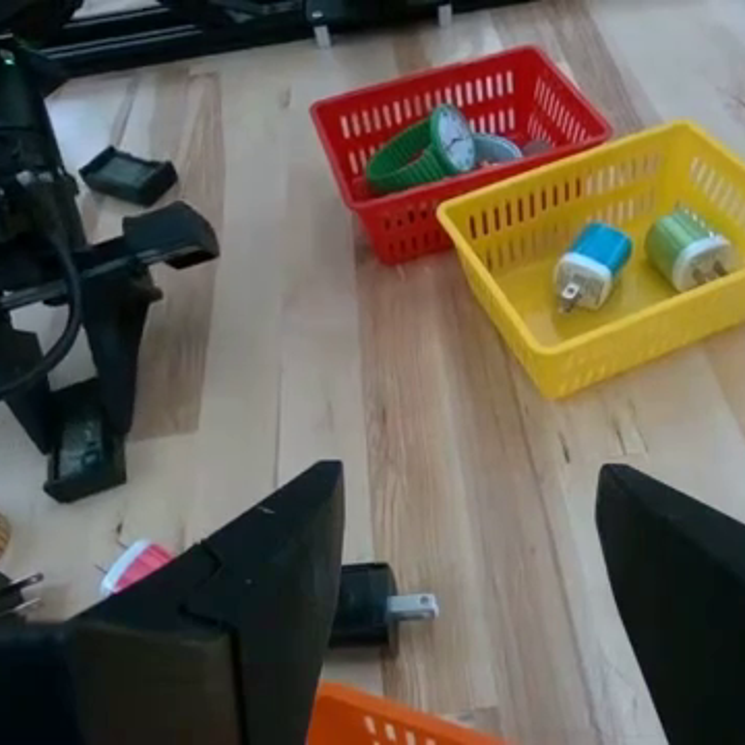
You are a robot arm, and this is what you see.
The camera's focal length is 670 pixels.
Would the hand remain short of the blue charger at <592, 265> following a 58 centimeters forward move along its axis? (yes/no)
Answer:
no
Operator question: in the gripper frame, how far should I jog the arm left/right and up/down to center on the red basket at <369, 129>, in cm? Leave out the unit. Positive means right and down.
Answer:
(-3.6, -5.3)
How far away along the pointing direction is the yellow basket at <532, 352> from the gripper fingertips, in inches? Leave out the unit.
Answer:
7.1
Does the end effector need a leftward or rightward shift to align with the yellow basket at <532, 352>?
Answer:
right
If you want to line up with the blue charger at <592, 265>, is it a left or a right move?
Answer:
right
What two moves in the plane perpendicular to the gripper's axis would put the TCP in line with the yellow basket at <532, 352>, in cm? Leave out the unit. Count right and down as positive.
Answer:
(4.3, 3.8)
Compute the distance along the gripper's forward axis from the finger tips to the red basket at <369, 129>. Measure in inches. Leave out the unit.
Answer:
14.5
